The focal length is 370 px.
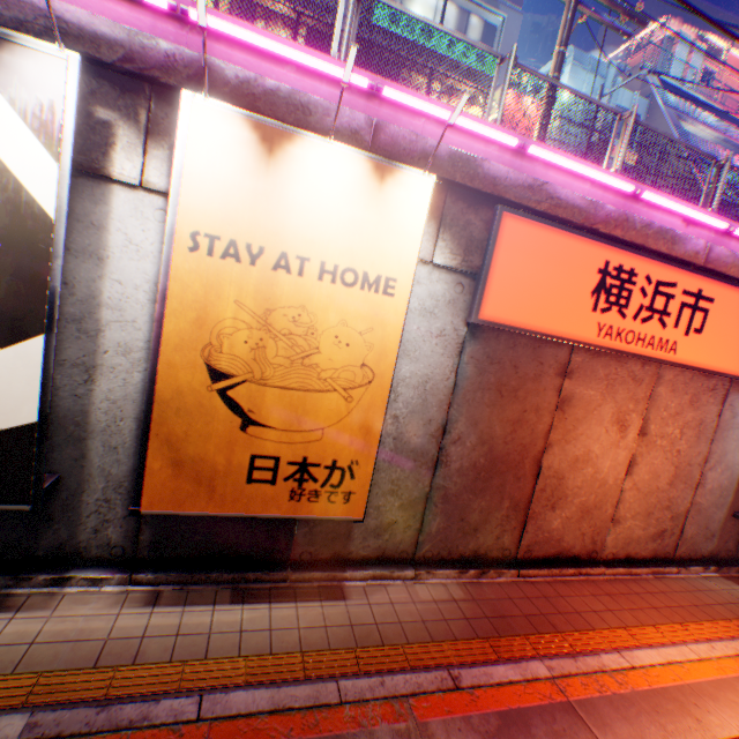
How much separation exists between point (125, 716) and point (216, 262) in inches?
170

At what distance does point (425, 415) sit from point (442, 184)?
10.7ft

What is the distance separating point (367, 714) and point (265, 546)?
92.0 inches

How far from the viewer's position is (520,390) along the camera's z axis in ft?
19.7

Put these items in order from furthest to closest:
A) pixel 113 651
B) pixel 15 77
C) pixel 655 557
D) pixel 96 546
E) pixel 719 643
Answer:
pixel 655 557, pixel 719 643, pixel 96 546, pixel 113 651, pixel 15 77

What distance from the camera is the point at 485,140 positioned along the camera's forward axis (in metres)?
5.43

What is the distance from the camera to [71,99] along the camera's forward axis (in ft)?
10.9

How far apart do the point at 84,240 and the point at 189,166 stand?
1550mm

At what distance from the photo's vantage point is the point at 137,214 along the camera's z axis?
418 cm

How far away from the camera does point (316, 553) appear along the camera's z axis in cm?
554

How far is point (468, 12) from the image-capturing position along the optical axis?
1570 cm

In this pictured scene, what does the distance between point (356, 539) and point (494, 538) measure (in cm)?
252

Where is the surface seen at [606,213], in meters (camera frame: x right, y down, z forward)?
(3.59, -2.37, 5.59)

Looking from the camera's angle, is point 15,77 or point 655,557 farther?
point 655,557

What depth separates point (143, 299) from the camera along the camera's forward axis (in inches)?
171

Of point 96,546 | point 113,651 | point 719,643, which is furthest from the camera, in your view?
point 719,643

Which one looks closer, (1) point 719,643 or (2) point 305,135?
(2) point 305,135

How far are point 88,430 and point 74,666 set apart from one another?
2389 millimetres

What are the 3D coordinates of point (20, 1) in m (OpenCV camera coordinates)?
(-3.26, -3.43, 3.45)

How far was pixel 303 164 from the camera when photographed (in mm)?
3920

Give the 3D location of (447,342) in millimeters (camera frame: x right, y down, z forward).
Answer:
(1163, -405, 5512)

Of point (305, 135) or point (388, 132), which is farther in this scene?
point (388, 132)

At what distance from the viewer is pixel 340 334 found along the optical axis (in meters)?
4.36
